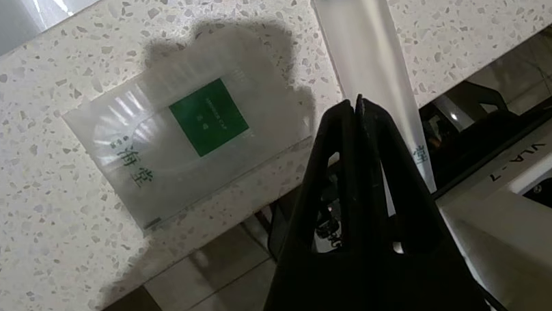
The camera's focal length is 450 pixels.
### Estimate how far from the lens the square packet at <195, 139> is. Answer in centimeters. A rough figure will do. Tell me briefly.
The distance between the lens and the square packet at <195, 139> is 22cm.

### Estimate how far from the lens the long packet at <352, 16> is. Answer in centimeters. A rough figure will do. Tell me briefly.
The distance between the lens and the long packet at <352, 16> is 22cm.

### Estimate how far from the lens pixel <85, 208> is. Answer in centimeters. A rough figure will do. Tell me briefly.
The distance between the lens and pixel <85, 208> is 23cm.

